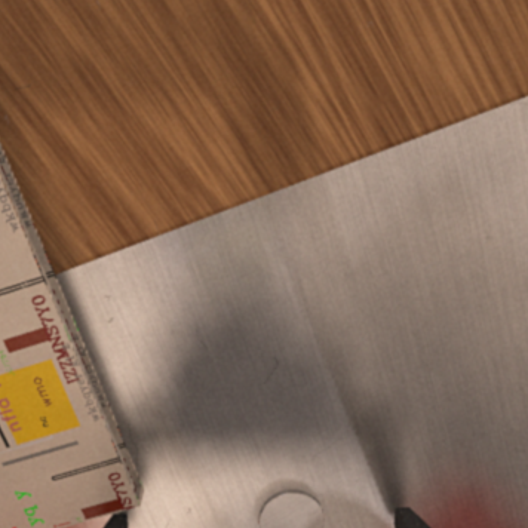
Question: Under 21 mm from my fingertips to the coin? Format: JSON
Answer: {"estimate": true}

